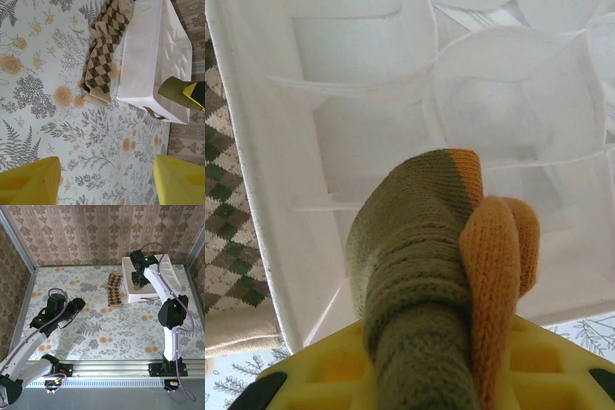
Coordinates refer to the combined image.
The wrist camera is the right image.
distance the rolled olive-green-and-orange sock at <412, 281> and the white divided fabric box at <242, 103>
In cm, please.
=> 11.6 cm
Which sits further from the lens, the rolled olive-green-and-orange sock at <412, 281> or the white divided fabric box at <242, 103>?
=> The white divided fabric box
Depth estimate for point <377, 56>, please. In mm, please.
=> 237 mm
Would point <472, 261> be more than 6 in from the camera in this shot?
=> No
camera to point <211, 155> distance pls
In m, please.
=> 0.235 m
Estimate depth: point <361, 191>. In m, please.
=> 0.245 m
